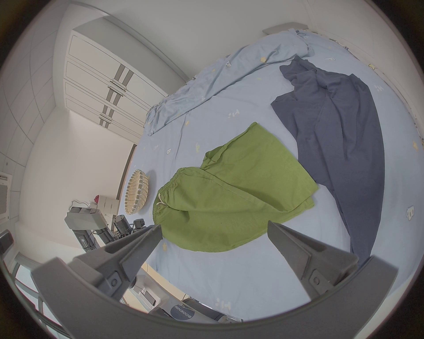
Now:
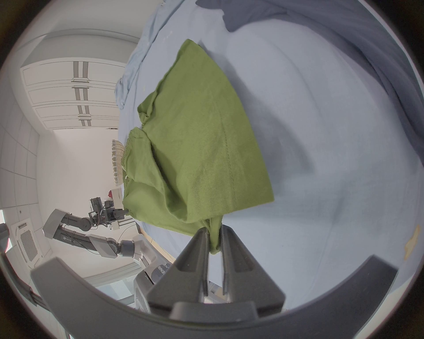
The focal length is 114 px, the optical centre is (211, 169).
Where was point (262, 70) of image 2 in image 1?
[305, 220]
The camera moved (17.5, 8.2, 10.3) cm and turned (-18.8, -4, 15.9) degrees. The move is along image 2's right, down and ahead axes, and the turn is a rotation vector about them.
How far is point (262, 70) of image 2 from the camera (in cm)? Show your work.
Match in image 1: (305, 220)
Lens distortion: too large to triangulate
Depth by eye ≈ 8.3 cm
